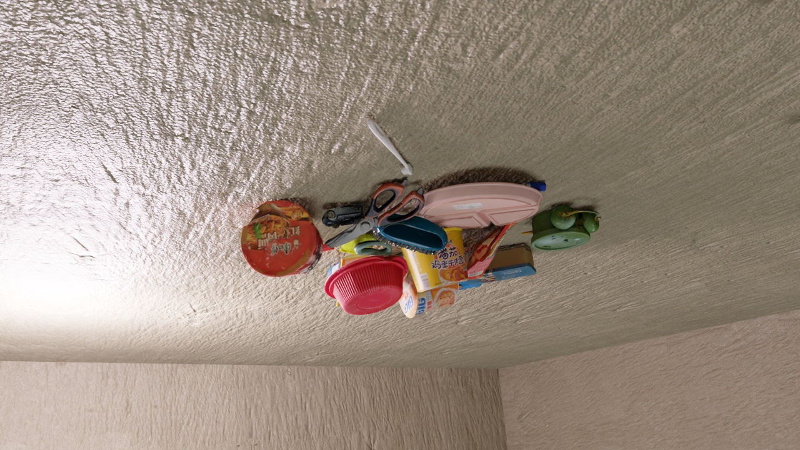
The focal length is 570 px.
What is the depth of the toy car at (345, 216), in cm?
105.4
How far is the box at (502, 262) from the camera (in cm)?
137.1
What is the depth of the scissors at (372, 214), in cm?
101.3
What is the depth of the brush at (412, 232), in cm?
106.4
